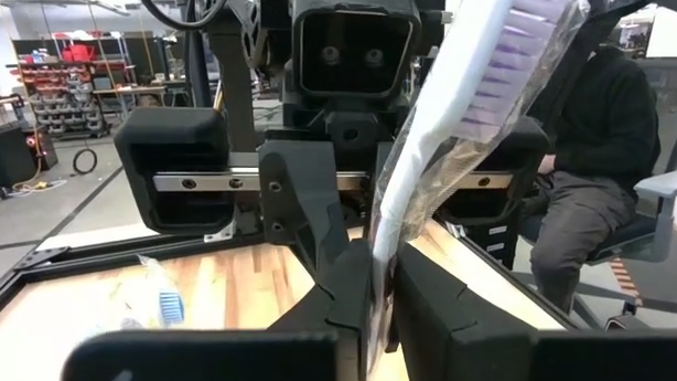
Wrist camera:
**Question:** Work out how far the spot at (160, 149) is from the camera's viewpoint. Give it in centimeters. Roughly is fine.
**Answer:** Around 16 cm.

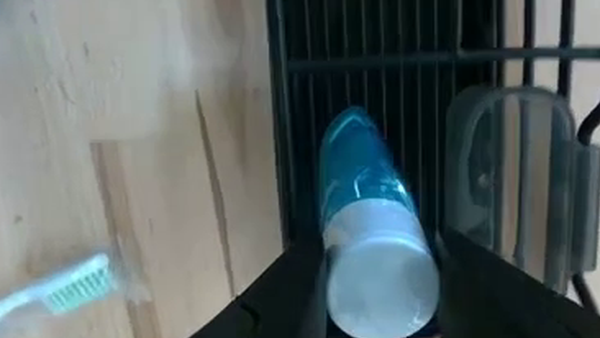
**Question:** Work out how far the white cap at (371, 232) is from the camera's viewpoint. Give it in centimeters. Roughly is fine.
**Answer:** Around 10 cm.

